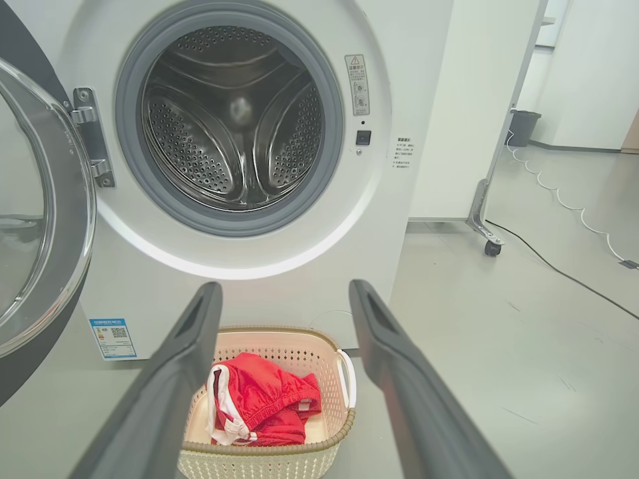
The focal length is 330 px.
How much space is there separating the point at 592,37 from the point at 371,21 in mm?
3166

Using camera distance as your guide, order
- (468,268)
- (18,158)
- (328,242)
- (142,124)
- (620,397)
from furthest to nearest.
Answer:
(468,268) > (620,397) > (328,242) > (142,124) > (18,158)

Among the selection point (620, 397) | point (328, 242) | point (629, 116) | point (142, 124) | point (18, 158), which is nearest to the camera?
point (18, 158)

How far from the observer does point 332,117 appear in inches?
17.80

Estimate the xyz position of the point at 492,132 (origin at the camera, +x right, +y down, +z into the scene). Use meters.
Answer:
(0.560, -0.350, 1.114)

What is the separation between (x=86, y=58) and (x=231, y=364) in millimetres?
452

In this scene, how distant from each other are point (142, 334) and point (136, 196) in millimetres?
261

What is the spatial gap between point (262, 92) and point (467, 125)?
72.9 centimetres

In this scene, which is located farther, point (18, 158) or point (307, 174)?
point (307, 174)

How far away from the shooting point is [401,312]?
0.844 metres

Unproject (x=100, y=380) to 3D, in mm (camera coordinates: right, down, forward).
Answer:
(-403, 264, 552)

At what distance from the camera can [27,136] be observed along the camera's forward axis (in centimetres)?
26.7

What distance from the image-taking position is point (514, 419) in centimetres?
60.8

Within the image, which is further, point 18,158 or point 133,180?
point 133,180

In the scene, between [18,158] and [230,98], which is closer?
[18,158]

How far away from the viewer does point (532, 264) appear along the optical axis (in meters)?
1.125

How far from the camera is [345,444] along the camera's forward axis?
0.525 m

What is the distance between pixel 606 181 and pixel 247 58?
7.803ft

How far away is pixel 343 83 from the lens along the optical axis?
0.437 meters

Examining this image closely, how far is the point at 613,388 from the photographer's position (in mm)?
699

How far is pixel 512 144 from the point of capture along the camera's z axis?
116.55 inches

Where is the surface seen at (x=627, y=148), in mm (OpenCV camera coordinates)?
(2605, -773, 2925)

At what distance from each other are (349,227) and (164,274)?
1.009 feet
